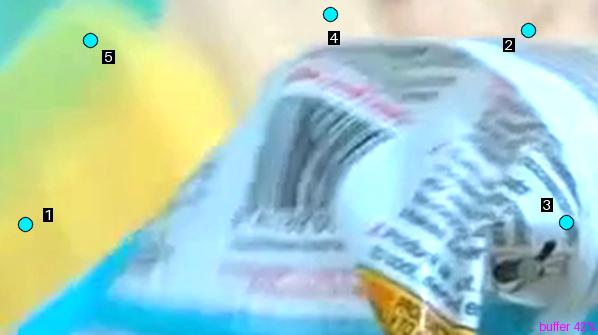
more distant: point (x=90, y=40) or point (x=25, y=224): Point (x=25, y=224).
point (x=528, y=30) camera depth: 0.315m.
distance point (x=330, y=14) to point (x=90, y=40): 0.106m.
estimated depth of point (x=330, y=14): 0.349m.
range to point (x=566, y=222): 0.106m.
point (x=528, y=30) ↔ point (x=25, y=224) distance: 0.254m.
